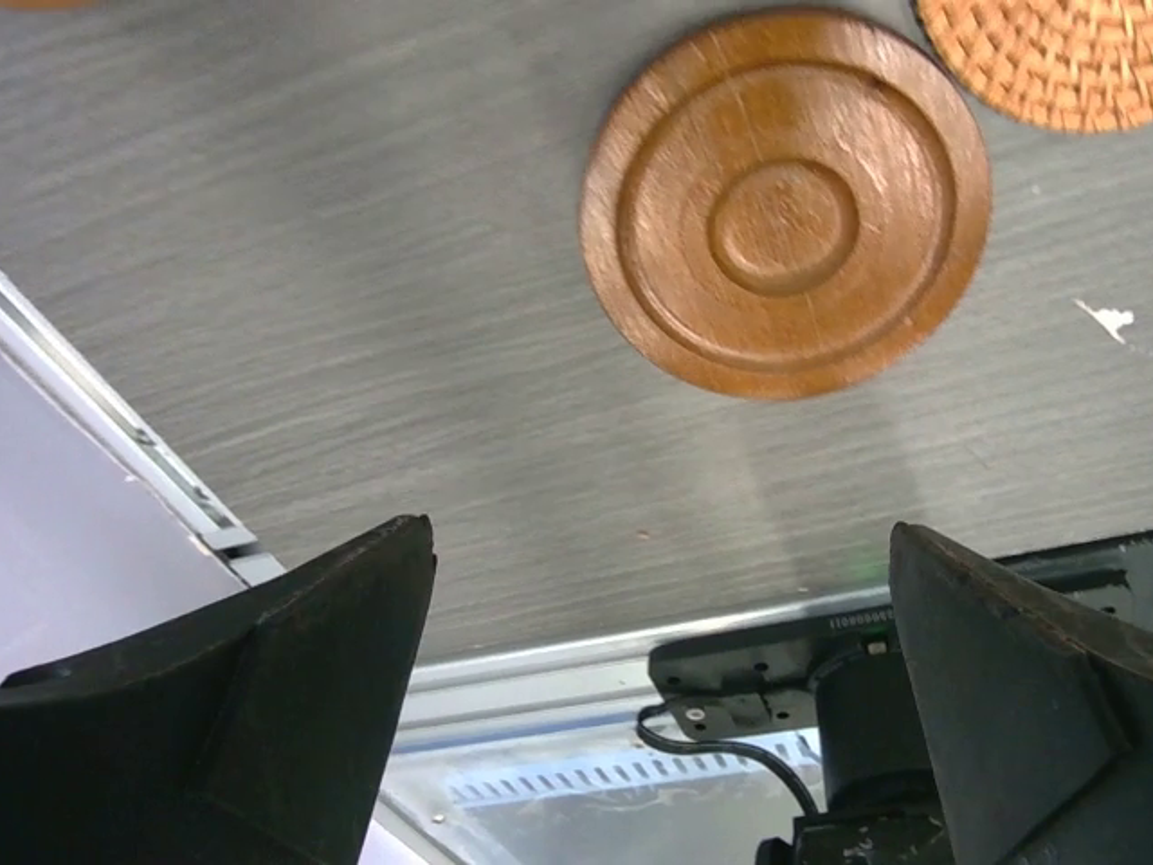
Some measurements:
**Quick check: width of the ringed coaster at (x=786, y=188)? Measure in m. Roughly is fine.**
0.11

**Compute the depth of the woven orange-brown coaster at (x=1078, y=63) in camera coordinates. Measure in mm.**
184

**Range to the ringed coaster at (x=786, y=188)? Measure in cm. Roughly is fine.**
21

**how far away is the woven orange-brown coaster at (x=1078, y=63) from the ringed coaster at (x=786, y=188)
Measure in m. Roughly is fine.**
0.07

